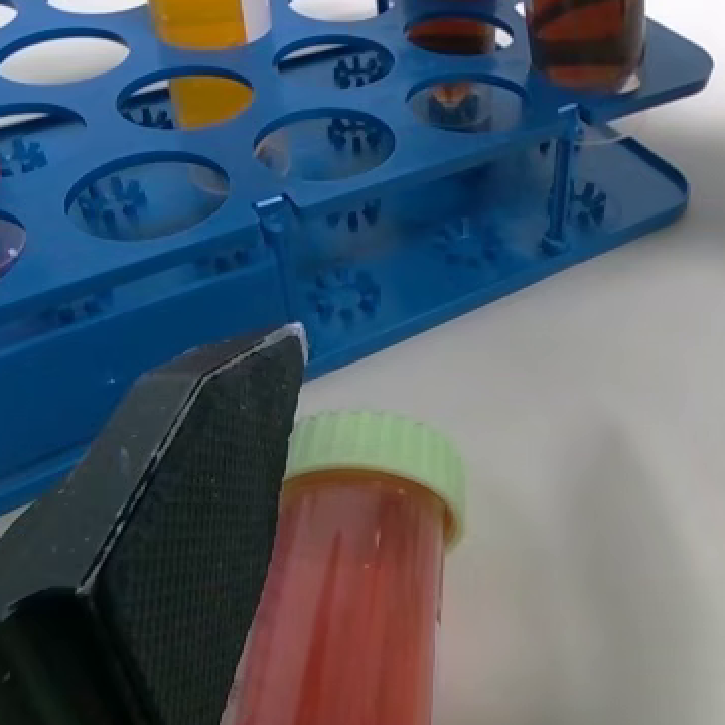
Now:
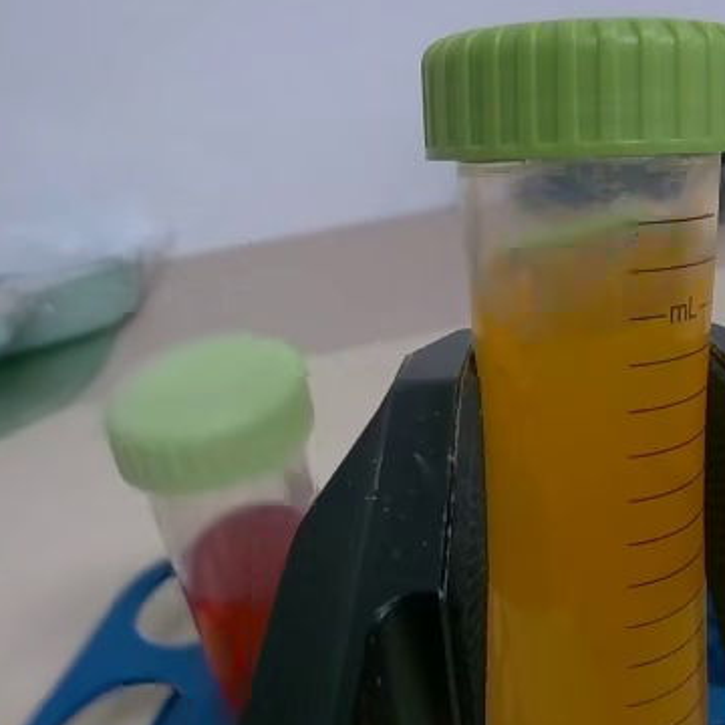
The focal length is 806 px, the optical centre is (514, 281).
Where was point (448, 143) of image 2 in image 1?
moved
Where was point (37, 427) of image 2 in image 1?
out of view
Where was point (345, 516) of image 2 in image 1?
on the gripper
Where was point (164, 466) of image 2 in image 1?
out of view
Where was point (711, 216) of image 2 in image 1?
moved
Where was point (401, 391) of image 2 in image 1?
on the gripper
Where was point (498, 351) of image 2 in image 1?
moved
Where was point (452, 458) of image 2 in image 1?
on the gripper
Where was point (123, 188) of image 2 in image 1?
out of view
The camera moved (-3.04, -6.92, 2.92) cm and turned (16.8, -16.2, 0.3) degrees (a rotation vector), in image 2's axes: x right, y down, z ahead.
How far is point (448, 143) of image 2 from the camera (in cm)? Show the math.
Same point in image 1: it moved, so can't triangulate
Depth: about 7.6 cm
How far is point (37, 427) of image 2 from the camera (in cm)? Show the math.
Same point in image 1: out of view, so can't triangulate
Depth: about 36.7 cm
